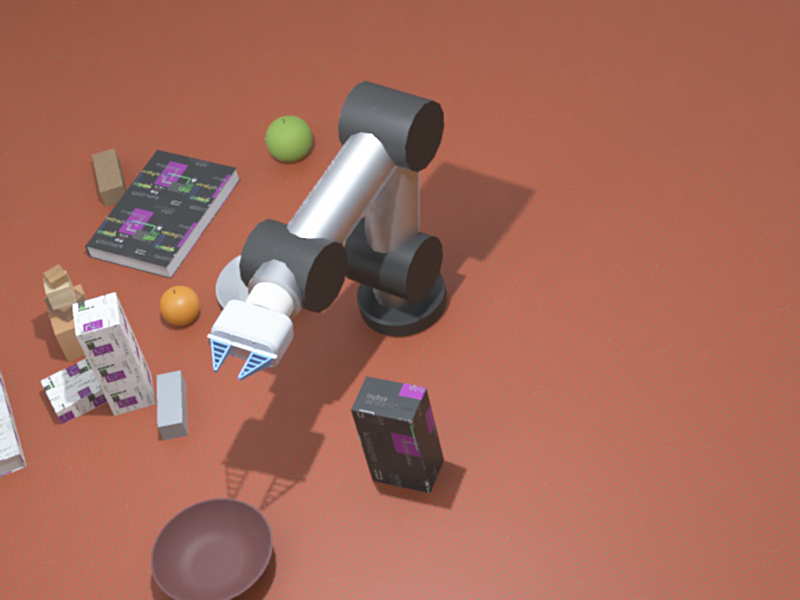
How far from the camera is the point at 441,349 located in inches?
101.30

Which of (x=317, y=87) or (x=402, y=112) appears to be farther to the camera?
(x=317, y=87)

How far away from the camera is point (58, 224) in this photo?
9.523 feet

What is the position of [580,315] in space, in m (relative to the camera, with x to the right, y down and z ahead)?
(0.280, 0.024, 2.572)

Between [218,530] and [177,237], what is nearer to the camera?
[218,530]

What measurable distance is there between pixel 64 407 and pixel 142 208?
1.415 ft

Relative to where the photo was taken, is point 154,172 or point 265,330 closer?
point 265,330

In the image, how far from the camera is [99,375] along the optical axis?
2519mm

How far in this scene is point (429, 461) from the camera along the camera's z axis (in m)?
2.370

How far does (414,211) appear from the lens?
2.492m

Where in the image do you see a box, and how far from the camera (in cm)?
(113, 353), 249.1 cm

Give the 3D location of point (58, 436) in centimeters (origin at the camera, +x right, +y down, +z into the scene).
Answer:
(-53.2, 21.3, 258.4)

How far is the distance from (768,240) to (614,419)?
1.372 feet

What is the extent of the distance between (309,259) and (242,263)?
0.364ft

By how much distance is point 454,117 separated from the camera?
2.917 m

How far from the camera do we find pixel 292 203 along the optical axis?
2841 millimetres

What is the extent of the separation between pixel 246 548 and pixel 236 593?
0.280ft

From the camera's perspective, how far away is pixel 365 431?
2.330 meters
